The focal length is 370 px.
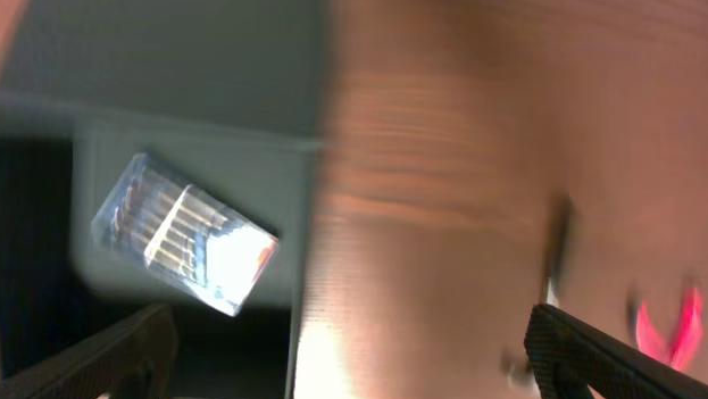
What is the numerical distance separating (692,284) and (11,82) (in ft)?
2.118

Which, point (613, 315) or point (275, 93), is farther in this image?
point (613, 315)

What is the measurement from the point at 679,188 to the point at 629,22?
16.5cm

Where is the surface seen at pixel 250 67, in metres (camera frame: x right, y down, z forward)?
(-0.086, -0.110, 0.304)

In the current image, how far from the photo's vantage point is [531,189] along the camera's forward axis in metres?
0.346

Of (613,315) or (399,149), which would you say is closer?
(399,149)

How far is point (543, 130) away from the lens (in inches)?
13.41

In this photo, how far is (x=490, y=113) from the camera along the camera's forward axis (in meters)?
0.334

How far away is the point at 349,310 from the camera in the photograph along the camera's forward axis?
34.4cm

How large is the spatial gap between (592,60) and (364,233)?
26.1 cm

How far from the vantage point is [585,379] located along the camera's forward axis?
0.243 ft

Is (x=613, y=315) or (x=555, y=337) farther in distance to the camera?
(x=613, y=315)

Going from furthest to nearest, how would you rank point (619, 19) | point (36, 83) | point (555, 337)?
point (619, 19), point (36, 83), point (555, 337)

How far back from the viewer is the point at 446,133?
333mm

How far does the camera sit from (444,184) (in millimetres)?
338

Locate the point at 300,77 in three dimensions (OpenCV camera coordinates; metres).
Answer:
(-0.045, -0.103, 0.312)

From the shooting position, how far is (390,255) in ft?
1.121

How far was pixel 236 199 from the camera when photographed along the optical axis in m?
0.322

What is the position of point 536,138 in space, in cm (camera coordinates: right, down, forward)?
(16.8, -5.7, 34.1)

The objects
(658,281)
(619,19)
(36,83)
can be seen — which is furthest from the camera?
(658,281)

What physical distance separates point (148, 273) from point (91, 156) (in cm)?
11.1

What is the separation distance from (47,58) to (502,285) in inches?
17.33

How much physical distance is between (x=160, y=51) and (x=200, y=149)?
0.083 meters
